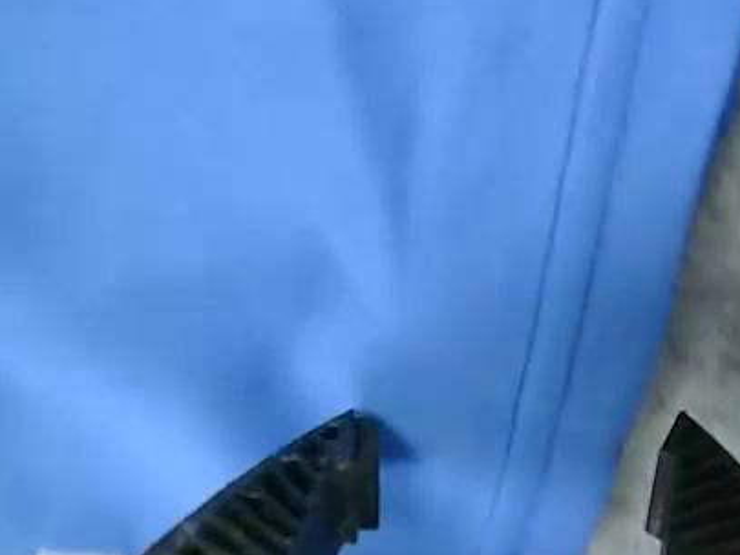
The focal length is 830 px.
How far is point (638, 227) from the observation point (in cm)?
11.0

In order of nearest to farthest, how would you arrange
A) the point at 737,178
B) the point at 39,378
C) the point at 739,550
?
the point at 739,550, the point at 737,178, the point at 39,378

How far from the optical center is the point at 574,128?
0.352ft

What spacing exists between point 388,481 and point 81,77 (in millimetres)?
75

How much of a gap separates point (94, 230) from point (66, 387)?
29 mm

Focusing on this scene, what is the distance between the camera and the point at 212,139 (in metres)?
0.119

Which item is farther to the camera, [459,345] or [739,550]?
[459,345]

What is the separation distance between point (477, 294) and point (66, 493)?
81mm

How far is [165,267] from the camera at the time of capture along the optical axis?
0.128m

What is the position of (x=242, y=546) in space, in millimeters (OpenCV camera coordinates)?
(-15, 32, 97)

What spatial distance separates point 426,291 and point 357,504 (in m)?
0.033

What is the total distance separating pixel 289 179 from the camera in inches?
4.69

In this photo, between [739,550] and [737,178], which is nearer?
[739,550]

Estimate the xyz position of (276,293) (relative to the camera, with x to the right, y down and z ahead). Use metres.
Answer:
(-0.014, 0.002, 0.127)

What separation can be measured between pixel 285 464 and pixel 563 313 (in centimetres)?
4.5

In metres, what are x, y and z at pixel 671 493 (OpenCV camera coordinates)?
(0.040, 0.029, 0.106)

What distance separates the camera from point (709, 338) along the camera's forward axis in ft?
0.420

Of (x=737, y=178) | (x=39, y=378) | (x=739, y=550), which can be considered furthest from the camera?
(x=39, y=378)

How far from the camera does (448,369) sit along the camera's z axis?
0.412ft

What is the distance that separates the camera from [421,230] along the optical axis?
0.118 metres

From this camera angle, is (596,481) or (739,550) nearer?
(739,550)

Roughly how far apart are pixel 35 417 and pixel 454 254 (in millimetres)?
76

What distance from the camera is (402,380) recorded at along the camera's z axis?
128 millimetres
